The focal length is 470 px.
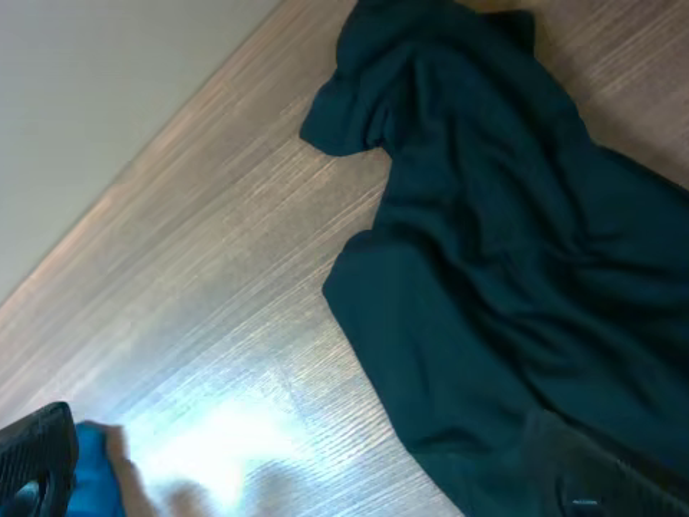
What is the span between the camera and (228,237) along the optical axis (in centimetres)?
43.4

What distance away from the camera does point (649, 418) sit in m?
0.262

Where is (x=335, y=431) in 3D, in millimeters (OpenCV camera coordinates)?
(-8, 134, 361)

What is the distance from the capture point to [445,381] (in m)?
0.309

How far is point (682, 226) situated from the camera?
0.277 m

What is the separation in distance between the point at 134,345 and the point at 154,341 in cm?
2.8

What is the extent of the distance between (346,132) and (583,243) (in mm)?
186

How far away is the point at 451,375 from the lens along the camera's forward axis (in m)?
0.307

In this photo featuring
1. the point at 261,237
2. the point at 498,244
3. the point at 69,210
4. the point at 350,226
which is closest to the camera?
the point at 498,244

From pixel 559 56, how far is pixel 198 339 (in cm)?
37.3

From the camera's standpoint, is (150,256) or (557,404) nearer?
(557,404)

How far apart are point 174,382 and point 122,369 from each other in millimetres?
72

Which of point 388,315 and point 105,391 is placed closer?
point 388,315

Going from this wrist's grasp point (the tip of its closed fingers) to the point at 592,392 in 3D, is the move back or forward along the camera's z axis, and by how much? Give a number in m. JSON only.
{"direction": "forward", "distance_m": 0.178}

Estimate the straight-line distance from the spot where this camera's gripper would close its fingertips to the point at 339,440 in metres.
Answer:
0.285

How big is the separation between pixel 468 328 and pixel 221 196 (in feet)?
0.873

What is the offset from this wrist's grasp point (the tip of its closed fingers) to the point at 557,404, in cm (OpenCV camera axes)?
(13.1, 5.0, 18.5)

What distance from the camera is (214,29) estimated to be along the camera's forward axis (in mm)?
437

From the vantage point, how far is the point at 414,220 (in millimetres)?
338

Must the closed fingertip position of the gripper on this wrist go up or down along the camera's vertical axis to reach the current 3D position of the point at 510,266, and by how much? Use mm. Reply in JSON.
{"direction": "up", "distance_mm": 30}

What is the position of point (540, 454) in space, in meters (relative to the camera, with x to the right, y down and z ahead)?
(0.038, 0.038, 0.093)

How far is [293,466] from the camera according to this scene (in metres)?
0.370

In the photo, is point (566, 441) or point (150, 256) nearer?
point (566, 441)

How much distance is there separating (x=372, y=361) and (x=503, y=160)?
0.165 meters

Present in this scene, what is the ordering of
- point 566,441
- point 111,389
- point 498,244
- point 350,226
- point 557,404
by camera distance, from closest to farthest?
point 566,441 → point 557,404 → point 498,244 → point 350,226 → point 111,389

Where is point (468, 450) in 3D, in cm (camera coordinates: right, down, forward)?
(7.7, 12.0, 29.8)

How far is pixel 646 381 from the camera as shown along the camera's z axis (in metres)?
0.265
